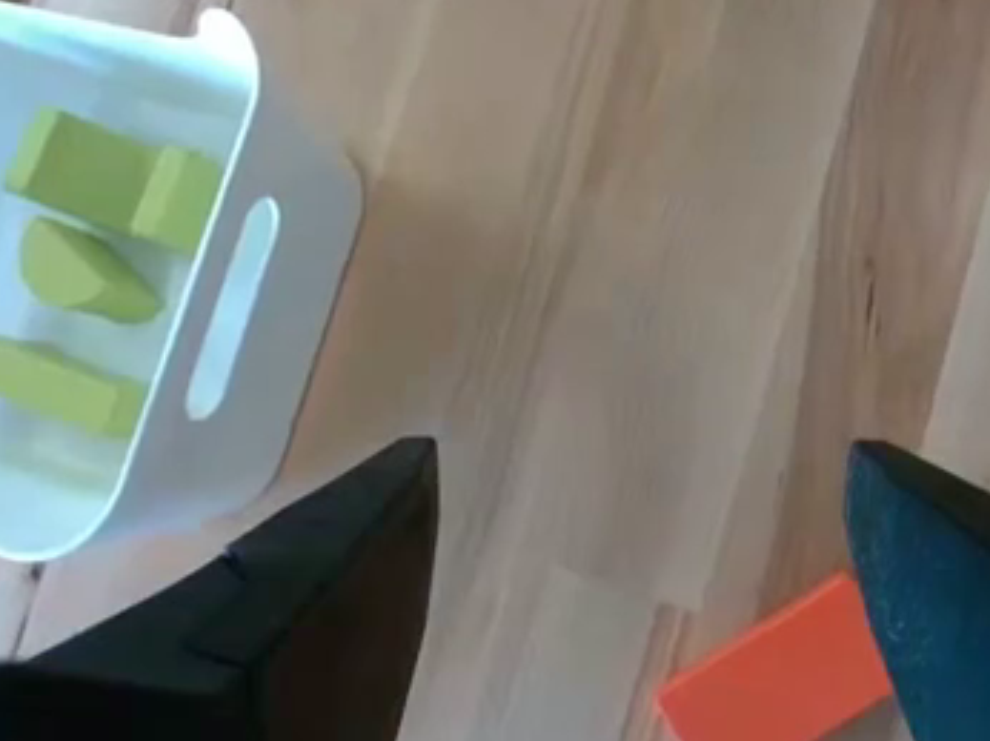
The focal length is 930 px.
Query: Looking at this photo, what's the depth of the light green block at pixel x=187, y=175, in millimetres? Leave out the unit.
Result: 268
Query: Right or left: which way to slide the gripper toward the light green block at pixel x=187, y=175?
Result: left
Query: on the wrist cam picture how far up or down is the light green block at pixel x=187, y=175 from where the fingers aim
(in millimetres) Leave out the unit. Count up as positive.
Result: 5
